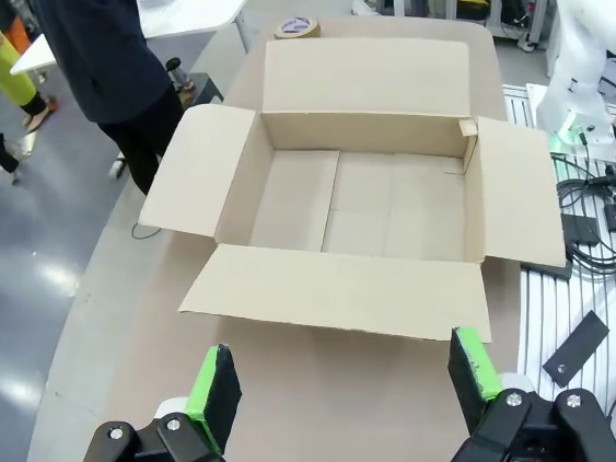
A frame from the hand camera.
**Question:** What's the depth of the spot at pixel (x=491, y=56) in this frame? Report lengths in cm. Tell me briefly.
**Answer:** About 77.8 centimetres from the camera.

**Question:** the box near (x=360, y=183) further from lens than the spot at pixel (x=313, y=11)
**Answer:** No.

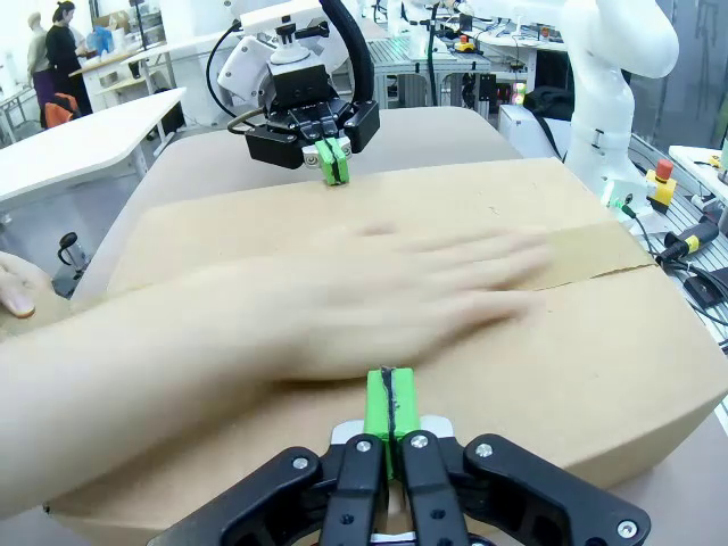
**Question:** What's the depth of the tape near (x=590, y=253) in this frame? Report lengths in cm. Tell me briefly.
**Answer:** About 22.9 centimetres from the camera.

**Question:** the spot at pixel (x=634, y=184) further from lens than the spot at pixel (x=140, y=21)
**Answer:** No.

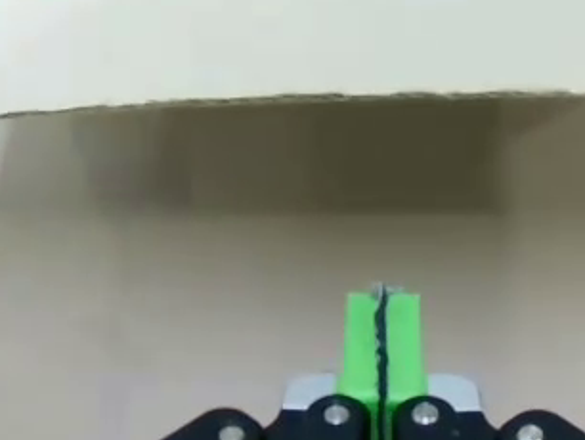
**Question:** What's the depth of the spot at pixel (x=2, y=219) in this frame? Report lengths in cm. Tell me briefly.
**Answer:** About 29.6 centimetres from the camera.

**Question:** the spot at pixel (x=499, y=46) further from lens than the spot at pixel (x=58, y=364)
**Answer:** No.

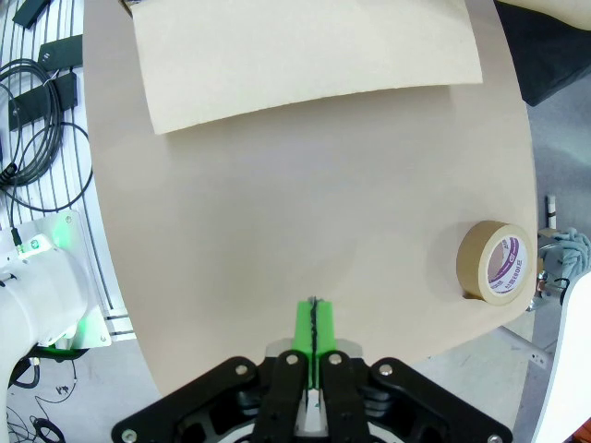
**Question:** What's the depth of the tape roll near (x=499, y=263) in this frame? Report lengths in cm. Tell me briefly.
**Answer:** About 41.9 centimetres from the camera.

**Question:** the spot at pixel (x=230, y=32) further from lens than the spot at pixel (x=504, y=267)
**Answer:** No.

